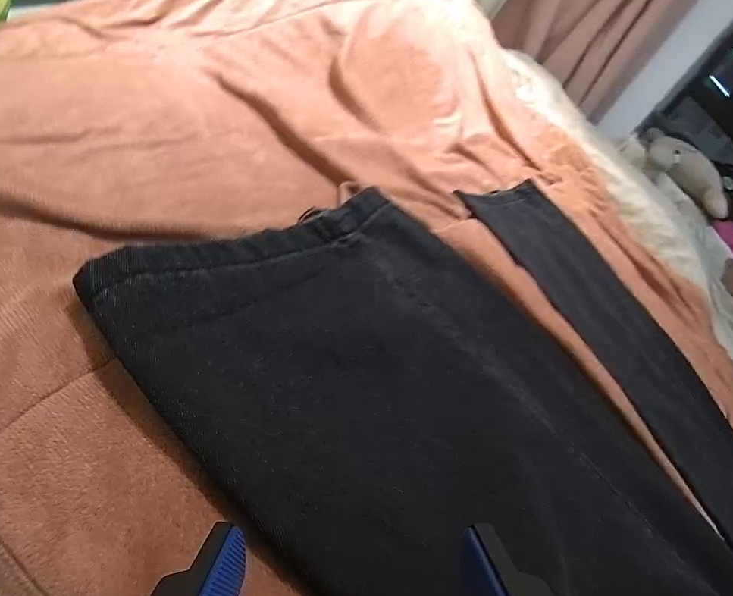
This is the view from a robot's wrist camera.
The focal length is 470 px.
[request] need distance the spot at pixel 386,105 to the spot at pixel 538,61
(in cm) No need to be exact.
[reply] around 124 centimeters
[request] The spot at pixel 138,74 is it farther from camera than the spot at pixel 558,214? (Y/N)
[reply] N
[request] Estimate the distance from the camera to the spot at pixel 386,105. (in cm) No need to be exact.
[reply] around 46 centimeters
[request] camera-to-spot at pixel 439,163 minus camera-to-spot at pixel 64,273 in cm? No need to be exact.
[reply] around 32 centimeters
[request] Order the spot at pixel 538,61 and the spot at pixel 29,283 by distance to the camera: which is closest?
[reply] the spot at pixel 29,283
